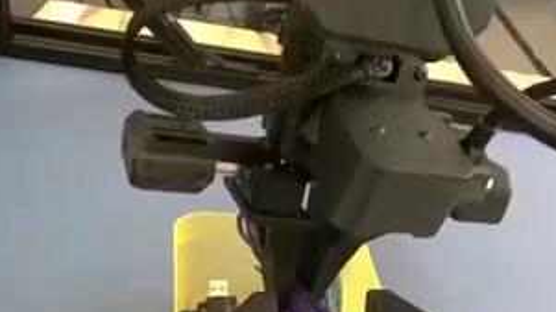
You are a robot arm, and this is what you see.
point column 481, row 15 z-depth	16.9 cm
depth of point column 196, row 266	41.1 cm
point column 355, row 215 vs point column 95, row 252 farther	Point column 95, row 252
point column 237, row 261 range from camera	41.3 cm
depth of point column 93, row 187	49.3 cm
point column 104, row 204 camera depth	47.7 cm
point column 355, row 215 → point column 481, row 15 length	7.4 cm
distance from point column 95, row 252 to point column 237, row 261	10.6 cm
